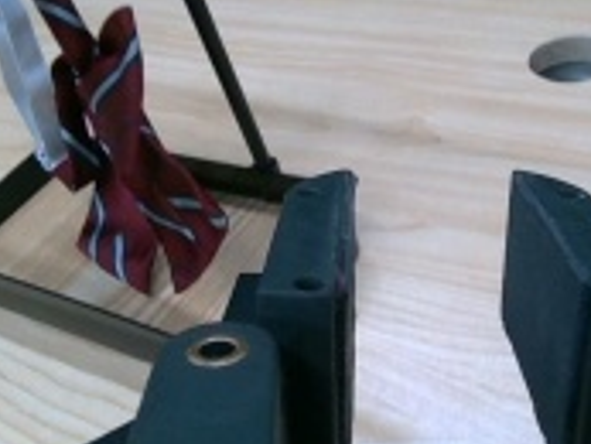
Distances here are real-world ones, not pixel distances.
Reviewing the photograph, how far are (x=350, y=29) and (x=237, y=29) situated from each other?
0.294ft

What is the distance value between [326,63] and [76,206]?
177mm

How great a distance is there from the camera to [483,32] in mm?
453

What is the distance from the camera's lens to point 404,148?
15.21 inches

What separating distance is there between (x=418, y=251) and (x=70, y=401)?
16.1 cm

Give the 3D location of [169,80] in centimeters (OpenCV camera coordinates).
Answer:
(-8.4, -9.6, 51.3)

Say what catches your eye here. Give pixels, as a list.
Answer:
- bow tie [124,151]

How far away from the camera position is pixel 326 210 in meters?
0.09

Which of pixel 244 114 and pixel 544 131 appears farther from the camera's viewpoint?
pixel 544 131

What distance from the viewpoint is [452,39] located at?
1.496 feet

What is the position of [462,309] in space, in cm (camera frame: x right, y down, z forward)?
(6.9, 3.5, 29.8)

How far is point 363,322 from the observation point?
12.08 inches

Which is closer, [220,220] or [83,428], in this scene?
[220,220]

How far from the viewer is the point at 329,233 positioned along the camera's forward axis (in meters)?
0.09

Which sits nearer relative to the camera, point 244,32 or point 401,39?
point 401,39

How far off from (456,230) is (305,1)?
0.925 ft

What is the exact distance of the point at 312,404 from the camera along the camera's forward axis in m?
0.08

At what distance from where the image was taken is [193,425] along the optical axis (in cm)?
6.2
